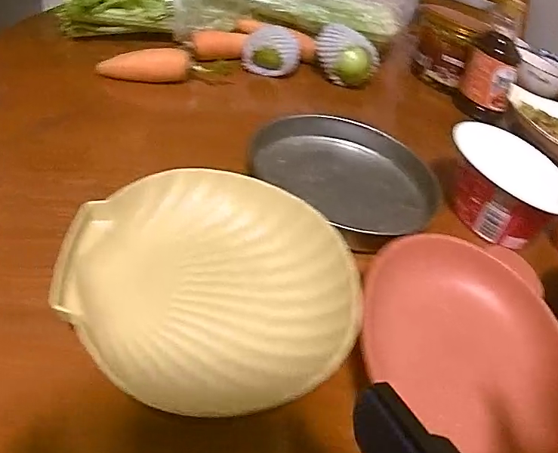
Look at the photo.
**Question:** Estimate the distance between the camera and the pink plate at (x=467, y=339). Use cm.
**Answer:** 24.1 cm

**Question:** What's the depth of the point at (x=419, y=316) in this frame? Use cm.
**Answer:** 24.3 cm

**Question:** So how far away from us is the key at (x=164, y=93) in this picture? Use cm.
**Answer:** The camera can't see the key from here.

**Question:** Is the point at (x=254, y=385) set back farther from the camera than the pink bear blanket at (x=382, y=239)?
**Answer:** I don't see any pink bear blanket in this image.

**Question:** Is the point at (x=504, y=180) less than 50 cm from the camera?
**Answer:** yep

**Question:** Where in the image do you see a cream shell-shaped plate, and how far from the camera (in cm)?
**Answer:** (x=211, y=294), 22.9 cm

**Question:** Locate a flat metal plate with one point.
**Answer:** (x=346, y=173)

